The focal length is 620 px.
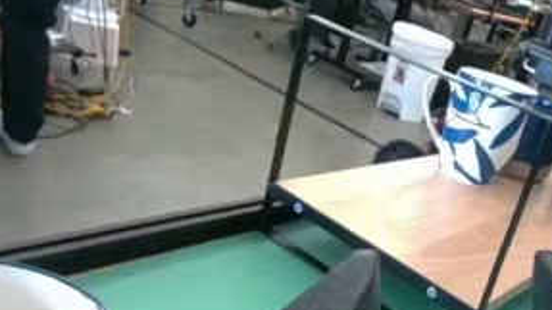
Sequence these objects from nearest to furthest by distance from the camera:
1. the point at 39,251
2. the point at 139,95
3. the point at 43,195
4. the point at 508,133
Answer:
the point at 39,251, the point at 508,133, the point at 43,195, the point at 139,95

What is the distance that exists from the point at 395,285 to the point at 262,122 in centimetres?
271.0

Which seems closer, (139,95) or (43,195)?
(43,195)

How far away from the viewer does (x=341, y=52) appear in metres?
4.42

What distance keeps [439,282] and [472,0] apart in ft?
12.74

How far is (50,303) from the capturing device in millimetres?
209

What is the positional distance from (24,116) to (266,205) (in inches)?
70.55

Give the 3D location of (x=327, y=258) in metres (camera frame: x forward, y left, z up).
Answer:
(0.494, -0.042, -0.082)

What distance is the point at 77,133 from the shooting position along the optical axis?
8.385 feet

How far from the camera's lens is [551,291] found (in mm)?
87

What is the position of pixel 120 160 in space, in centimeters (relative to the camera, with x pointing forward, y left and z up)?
(241.2, 54.8, -2.2)

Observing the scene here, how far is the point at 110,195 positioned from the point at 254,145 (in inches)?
32.64

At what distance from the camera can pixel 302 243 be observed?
509 millimetres

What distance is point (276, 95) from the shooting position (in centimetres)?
364.1

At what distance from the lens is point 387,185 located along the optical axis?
0.53m

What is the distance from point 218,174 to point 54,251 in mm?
2059

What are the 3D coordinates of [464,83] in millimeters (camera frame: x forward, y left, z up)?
(547, -171, 65)

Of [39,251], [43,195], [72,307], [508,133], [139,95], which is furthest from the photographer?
[139,95]

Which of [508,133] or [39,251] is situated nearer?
[39,251]

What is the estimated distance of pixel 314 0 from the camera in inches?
160.00

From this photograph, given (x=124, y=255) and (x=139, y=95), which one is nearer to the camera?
(x=124, y=255)

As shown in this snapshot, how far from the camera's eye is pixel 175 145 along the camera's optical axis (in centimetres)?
263.6

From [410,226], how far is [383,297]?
58 mm
